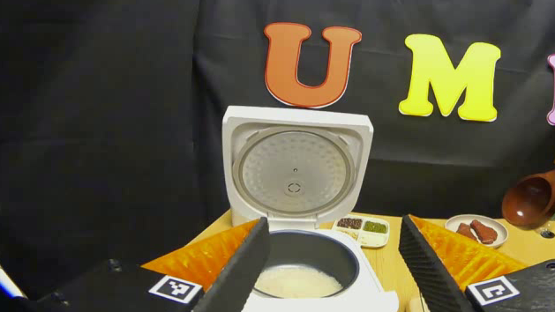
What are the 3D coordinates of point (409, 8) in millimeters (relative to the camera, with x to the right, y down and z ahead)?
(393, -512, 680)

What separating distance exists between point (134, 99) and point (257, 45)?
437 millimetres

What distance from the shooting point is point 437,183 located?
0.81 meters

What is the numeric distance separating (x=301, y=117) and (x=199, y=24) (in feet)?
2.33

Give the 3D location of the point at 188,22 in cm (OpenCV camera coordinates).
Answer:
(-32.2, -47.1, 80.5)

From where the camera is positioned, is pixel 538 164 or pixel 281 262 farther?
pixel 538 164

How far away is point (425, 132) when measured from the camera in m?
0.78

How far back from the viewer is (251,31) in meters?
0.83

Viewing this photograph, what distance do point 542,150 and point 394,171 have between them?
543 millimetres

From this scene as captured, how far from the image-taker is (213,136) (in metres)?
0.97

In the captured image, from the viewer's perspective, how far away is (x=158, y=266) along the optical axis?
0.341 feet

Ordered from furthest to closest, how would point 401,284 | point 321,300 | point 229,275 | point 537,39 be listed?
point 537,39
point 401,284
point 321,300
point 229,275

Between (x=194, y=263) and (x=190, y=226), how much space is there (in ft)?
3.30

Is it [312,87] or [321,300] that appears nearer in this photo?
[321,300]

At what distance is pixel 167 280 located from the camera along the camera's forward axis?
87 millimetres

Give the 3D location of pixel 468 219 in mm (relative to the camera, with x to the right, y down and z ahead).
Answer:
(542, 246, 682)

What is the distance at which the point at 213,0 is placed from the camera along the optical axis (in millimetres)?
815

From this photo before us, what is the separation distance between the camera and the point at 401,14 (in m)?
0.70

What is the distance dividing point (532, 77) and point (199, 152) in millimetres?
1195

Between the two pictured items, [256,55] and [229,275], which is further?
[256,55]

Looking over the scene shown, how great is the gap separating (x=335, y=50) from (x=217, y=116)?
46.5 cm

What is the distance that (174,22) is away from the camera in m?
0.76

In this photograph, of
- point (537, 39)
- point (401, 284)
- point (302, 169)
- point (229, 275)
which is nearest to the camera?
point (229, 275)
